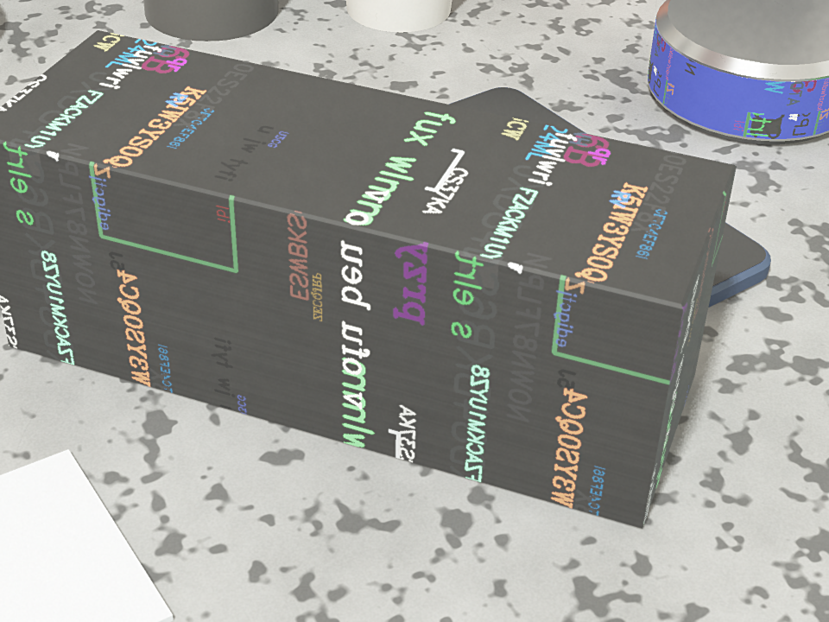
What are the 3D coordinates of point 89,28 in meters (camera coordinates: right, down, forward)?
(-0.143, -0.124, 0.601)

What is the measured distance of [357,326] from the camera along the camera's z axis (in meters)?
0.370

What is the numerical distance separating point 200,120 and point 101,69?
0.044 meters

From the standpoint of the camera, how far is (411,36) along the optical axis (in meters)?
0.603

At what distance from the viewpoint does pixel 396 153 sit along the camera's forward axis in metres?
0.378

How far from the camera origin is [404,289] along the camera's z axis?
0.356 metres

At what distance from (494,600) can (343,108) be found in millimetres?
146

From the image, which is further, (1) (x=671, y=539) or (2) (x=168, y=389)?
(2) (x=168, y=389)

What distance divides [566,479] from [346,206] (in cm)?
9.6

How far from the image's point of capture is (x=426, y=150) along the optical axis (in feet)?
1.246

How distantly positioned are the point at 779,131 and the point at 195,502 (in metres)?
0.280

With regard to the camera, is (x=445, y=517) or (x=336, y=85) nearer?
(x=445, y=517)

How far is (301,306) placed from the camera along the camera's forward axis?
1.224ft

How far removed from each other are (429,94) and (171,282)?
0.208m

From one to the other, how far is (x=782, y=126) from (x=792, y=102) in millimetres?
11

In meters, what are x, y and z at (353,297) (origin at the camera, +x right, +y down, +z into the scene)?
(-0.016, -0.004, 0.364)

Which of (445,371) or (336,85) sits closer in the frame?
(445,371)

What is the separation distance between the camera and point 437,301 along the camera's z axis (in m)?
0.354

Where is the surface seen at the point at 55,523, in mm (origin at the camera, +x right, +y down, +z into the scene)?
(-97, 57, 370)

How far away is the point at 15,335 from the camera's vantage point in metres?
0.425

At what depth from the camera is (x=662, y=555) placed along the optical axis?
368mm
